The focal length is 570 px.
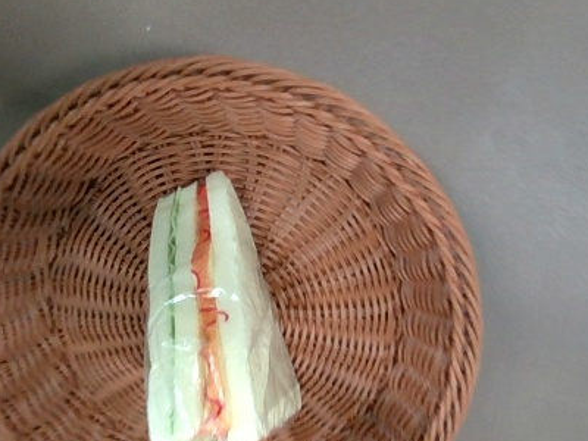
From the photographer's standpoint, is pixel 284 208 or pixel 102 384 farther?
pixel 102 384

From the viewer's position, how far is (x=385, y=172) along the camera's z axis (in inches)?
11.23

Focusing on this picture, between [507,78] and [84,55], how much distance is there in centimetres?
24.7

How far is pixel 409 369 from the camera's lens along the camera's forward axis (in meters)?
0.336

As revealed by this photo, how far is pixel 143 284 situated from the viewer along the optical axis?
346mm

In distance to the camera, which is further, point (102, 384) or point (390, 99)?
point (102, 384)

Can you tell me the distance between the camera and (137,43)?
0.339 m

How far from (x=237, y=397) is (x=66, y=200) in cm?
16.9

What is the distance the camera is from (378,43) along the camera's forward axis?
1.085 feet

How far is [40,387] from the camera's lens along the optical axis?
0.352 m

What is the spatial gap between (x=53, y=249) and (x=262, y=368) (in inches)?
6.36

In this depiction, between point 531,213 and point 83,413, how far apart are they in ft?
1.015

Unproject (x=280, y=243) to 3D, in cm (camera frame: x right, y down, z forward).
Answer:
(-0.8, 1.4, 33.5)

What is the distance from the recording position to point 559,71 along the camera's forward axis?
12.87 inches

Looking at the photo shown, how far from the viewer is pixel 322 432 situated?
36.1 centimetres

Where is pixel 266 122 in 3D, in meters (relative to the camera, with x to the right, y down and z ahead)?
(-0.015, -0.053, 0.314)

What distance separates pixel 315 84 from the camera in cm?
28.1

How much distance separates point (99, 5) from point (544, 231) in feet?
0.971

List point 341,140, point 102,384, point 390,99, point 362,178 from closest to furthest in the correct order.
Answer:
point 341,140 → point 362,178 → point 390,99 → point 102,384

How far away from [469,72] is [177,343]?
22.1 centimetres

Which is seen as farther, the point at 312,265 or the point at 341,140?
the point at 312,265

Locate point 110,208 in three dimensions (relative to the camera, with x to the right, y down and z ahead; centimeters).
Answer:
(-10.9, -0.7, 34.4)

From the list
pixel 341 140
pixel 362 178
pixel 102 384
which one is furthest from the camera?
pixel 102 384
